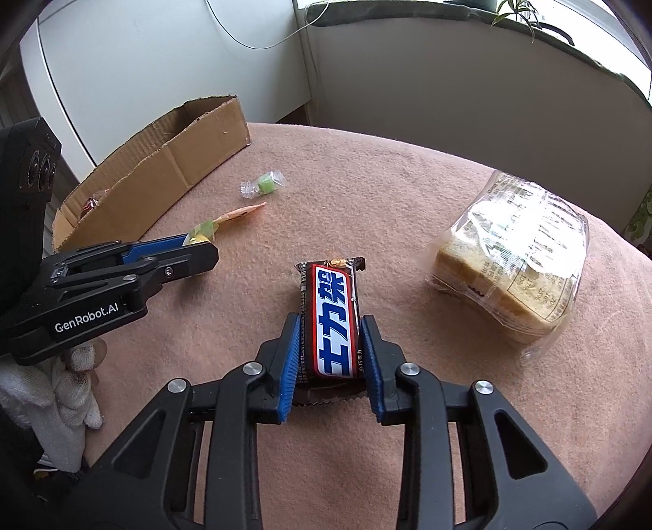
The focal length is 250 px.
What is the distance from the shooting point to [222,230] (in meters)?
0.190

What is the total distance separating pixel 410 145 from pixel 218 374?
10.11 inches

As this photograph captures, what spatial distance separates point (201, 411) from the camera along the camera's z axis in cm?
6.1

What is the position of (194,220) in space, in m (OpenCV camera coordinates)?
(-0.121, -0.034, 0.205)

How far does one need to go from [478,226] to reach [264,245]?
13.8cm

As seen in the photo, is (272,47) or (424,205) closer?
(424,205)

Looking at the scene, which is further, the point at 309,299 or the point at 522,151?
the point at 522,151

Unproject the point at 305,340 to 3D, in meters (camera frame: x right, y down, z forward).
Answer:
(-0.010, 0.036, 0.106)

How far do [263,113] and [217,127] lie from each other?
0.422 meters

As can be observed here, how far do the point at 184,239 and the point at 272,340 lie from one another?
0.116m

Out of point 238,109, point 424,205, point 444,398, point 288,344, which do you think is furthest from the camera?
point 238,109

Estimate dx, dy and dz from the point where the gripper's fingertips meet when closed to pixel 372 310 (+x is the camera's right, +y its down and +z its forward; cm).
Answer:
(2.4, -0.7, 0.7)

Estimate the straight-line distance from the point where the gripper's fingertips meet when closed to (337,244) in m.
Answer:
0.059

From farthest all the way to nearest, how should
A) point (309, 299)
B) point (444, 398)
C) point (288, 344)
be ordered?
point (309, 299)
point (288, 344)
point (444, 398)

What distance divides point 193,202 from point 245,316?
0.484 ft

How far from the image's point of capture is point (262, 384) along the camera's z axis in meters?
0.074

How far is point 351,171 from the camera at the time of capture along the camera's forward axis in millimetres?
211

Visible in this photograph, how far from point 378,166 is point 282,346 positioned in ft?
0.586

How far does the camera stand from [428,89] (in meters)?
0.489

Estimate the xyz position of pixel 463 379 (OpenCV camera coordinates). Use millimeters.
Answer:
(71, 63, 105)

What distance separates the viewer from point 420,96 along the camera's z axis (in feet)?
1.693

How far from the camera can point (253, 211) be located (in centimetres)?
19.7

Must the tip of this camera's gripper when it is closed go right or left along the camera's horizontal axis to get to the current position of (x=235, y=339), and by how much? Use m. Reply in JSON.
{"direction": "left", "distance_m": 0.055}

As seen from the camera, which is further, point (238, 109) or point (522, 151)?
point (522, 151)

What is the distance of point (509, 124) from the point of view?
1.413 feet

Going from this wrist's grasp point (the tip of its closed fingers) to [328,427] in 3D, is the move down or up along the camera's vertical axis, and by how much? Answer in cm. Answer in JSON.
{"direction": "down", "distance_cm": 4.6}

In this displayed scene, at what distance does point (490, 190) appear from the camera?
0.137 meters
